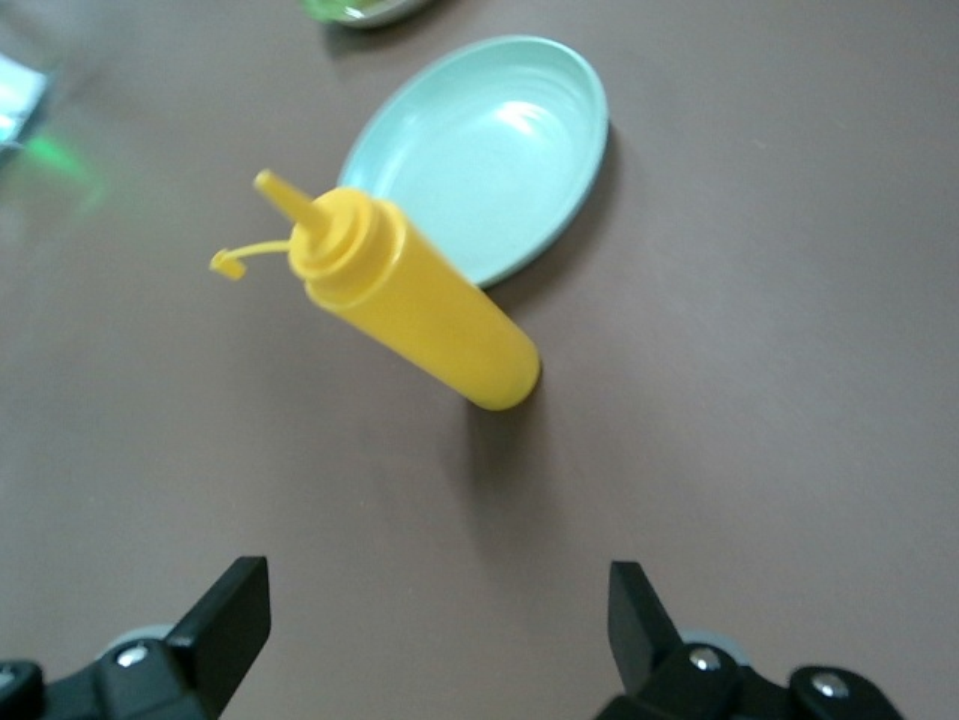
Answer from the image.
> How much should the claw move across and up or down to aim at the mint-green plate at 487,146?
Right 0.016 m, up 0.178 m
> How much should the claw move across and up or down to aim at the yellow squeeze bottle?
Left 0.031 m, up 0.092 m
> Along the direction of approach, how far does the mint-green plate at 487,146 lie ahead of the tips?
0.250 m
